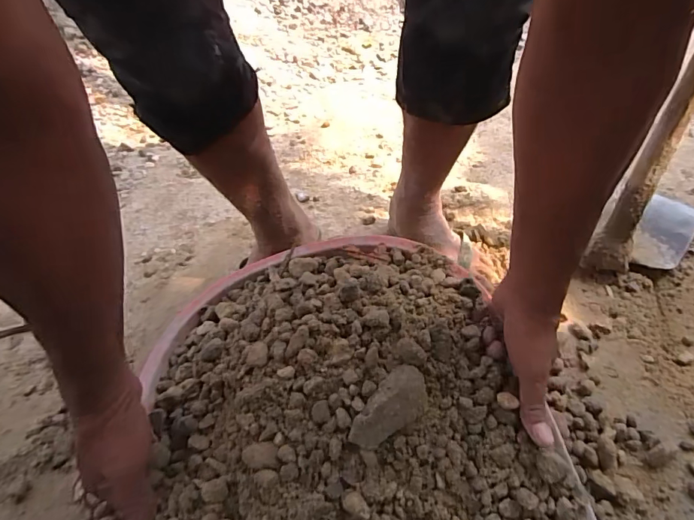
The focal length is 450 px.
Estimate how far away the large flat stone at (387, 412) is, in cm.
41.0
